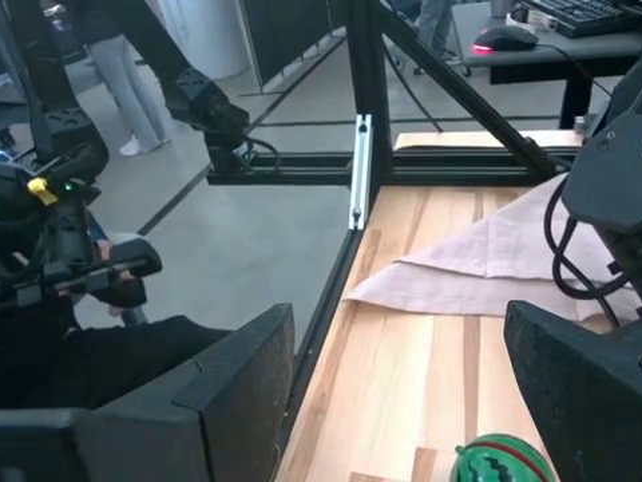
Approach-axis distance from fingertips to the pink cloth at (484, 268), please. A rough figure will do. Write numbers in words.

Thirteen inches.

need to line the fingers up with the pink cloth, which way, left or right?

Right.

